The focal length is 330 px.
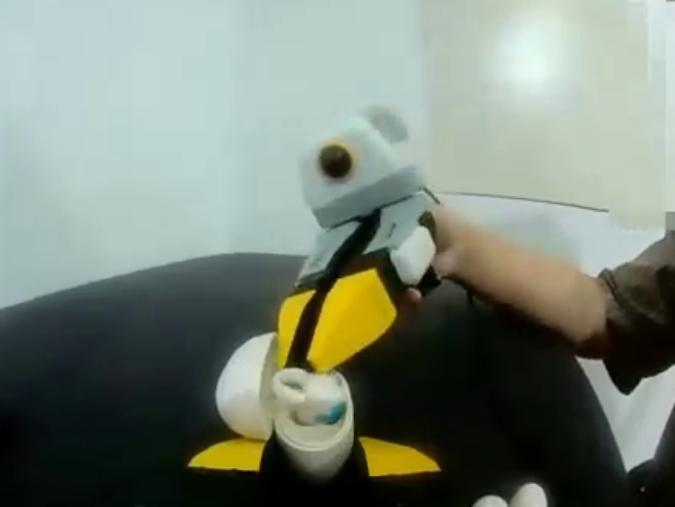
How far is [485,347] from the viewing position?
0.24 meters

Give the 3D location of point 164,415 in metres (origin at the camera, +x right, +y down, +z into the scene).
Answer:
(-0.093, 0.085, 0.143)

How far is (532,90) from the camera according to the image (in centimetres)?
54.4

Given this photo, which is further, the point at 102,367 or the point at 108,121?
the point at 108,121

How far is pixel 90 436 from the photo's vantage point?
11.0 cm

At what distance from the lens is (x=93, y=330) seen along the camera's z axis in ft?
0.84

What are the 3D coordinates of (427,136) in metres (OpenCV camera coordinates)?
(0.192, -0.251, 0.650)

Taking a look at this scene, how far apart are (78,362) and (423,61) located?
784mm

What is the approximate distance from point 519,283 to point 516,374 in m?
0.10

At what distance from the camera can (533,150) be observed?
56.6cm

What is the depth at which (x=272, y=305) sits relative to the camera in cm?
35.7

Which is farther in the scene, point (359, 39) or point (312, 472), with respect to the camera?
point (359, 39)

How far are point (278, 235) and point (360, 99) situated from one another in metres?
0.39

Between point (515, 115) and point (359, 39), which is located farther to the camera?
point (359, 39)

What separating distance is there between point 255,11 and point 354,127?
34.35 inches

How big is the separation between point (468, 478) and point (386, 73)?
29.50 inches

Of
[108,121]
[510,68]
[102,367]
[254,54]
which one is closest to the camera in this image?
[102,367]

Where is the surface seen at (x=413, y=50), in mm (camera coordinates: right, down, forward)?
(177, -465, 627)

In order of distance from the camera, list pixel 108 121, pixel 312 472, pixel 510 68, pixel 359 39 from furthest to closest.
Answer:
pixel 359 39 > pixel 510 68 > pixel 108 121 > pixel 312 472

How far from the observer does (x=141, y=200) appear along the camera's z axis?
575mm

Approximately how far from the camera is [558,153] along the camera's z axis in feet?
1.79

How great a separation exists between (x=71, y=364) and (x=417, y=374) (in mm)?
262

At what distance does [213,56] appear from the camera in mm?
702
